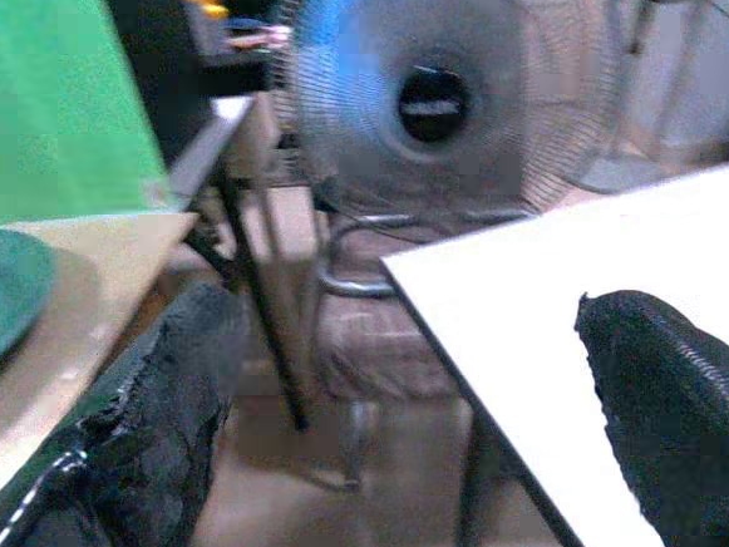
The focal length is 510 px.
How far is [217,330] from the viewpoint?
0.293ft

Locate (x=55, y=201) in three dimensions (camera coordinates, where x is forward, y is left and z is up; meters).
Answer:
(0.463, 0.275, 0.064)

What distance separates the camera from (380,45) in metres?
0.619

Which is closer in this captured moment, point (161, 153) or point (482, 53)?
point (161, 153)

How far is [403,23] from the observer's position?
603 mm

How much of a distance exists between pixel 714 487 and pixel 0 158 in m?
0.531

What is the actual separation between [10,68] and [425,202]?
533 millimetres

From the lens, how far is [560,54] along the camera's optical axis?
596mm

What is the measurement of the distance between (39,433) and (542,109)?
604 mm

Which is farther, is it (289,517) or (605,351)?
(289,517)

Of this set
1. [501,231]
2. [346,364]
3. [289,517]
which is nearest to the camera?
[501,231]

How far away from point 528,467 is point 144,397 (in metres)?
0.202

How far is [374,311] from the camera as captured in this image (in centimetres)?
73.3

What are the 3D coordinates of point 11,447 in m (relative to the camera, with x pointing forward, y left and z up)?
(0.261, 0.176, -0.087)

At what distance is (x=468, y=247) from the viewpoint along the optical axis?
37.6cm

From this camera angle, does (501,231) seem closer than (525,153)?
Yes

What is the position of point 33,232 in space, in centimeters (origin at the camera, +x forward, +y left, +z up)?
(45.9, 29.2, 3.6)

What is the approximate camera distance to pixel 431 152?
65.7 cm

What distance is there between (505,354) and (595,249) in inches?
5.17

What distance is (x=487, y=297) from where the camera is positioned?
0.329m

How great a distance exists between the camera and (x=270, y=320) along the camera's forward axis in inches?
34.93

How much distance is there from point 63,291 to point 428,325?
263 millimetres

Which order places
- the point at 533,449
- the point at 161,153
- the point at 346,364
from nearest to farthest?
the point at 533,449
the point at 161,153
the point at 346,364
